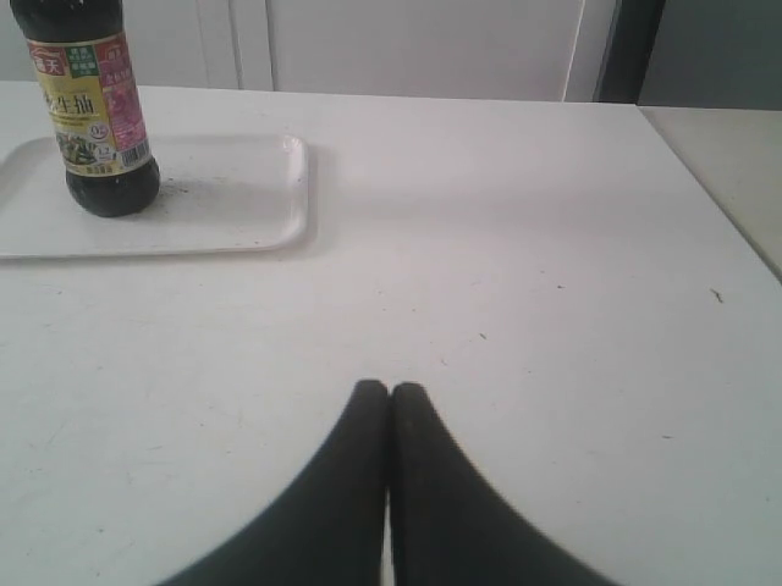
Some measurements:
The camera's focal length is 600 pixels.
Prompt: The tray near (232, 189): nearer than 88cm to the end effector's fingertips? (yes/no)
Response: yes

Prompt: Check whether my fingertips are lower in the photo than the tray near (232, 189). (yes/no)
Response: Yes.

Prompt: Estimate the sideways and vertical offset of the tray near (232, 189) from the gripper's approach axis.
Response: Shift 12.6cm left and 4.4cm down.

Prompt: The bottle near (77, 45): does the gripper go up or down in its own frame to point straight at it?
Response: The gripper should go up.

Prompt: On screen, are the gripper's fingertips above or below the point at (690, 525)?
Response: In the camera image, the gripper's fingertips are above the point at (690, 525).

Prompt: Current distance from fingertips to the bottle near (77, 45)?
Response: The gap is 37.7cm.

